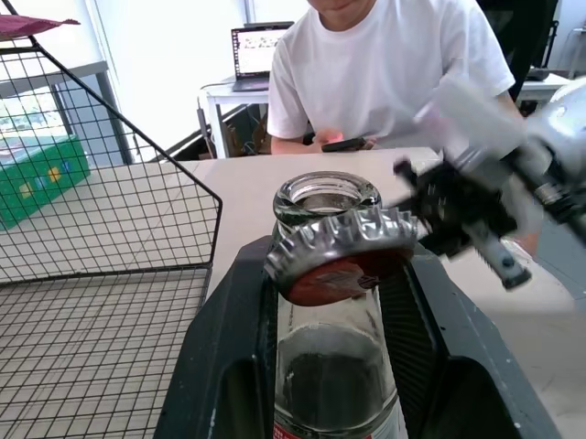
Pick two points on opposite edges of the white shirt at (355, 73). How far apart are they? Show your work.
Actual size ≈ 49.5 cm
Endpoints: (271, 73), (510, 73)
Apparent size = 510 - 271 = 239 px
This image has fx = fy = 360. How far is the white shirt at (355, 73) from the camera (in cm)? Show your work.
Depth = focal length * actual size / apparent size = 360 * 49.5 / 239 = 74.6 cm
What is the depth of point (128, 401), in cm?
23.1
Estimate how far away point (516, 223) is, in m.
0.201
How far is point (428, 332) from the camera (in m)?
0.061
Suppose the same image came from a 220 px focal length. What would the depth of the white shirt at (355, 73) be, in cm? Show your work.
Depth = focal length * actual size / apparent size = 220 * 49.5 / 239 = 45.6 cm
